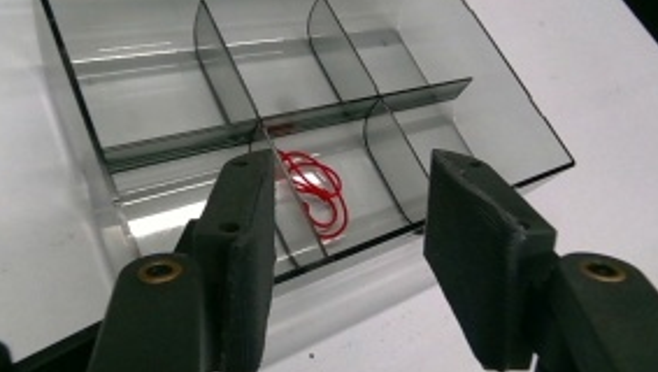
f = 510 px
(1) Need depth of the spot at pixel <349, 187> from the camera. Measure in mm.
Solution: 216 mm
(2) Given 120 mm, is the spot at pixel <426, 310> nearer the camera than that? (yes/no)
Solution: No
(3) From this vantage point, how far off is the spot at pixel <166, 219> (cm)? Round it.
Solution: 18 cm
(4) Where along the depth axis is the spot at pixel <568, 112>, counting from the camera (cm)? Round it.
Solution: 31 cm
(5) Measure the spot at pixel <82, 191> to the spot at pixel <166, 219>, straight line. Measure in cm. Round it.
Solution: 3 cm
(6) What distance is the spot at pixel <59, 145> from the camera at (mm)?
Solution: 175 mm
